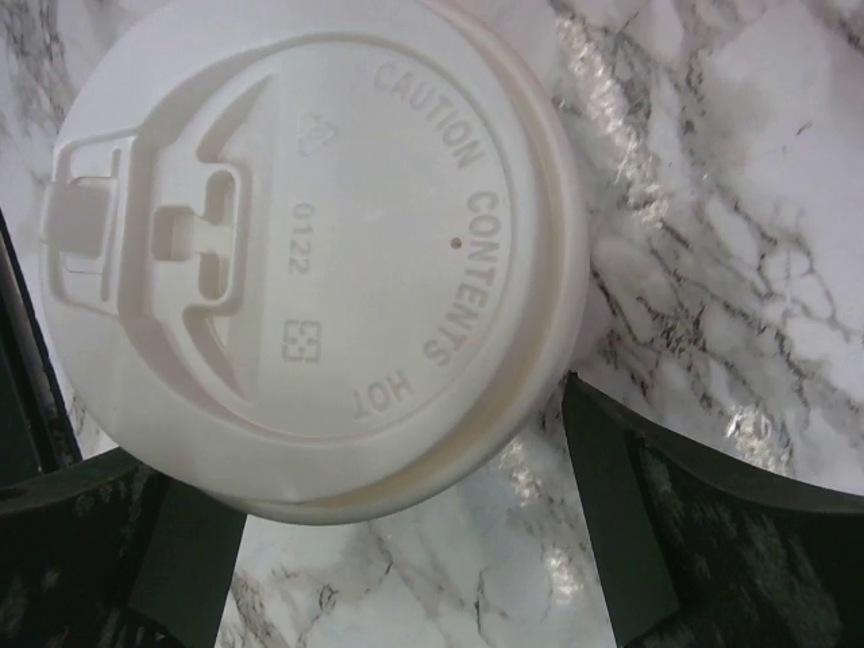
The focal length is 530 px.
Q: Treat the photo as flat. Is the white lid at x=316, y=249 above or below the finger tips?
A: above
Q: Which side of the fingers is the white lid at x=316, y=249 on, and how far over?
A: 11 millimetres left
